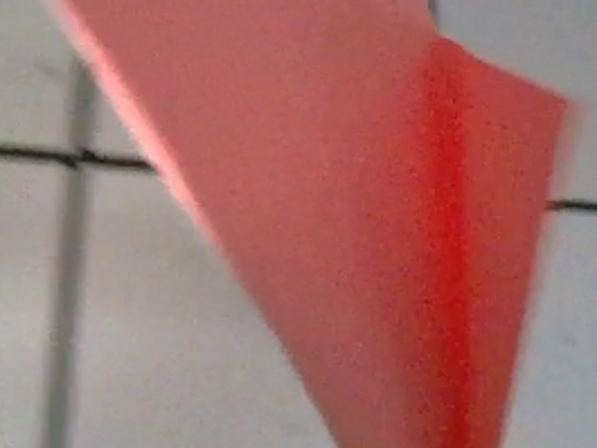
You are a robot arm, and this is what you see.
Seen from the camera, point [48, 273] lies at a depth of 23.5 centimetres.
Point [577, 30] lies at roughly 29.4 centimetres from the camera.
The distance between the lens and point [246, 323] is 24.4 centimetres.
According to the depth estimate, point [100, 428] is 22.9 centimetres from the camera.
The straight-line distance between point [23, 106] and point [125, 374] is 7.4 centimetres.
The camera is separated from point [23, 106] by 24.4 centimetres.
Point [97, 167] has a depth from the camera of 24.5 centimetres.
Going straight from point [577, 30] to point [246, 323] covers 15.1 centimetres.
